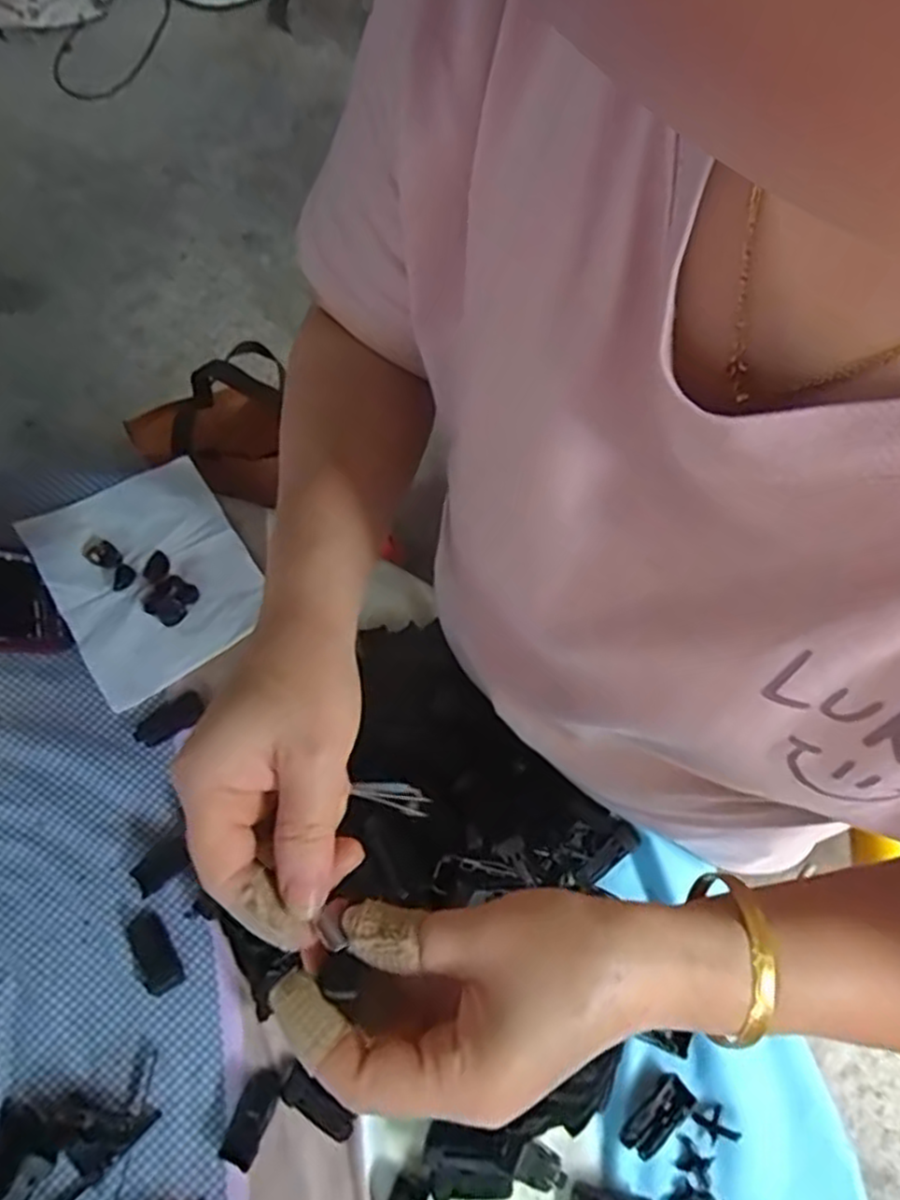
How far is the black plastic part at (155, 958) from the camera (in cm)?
46.6
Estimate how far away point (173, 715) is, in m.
0.510
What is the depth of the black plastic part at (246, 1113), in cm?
44.0
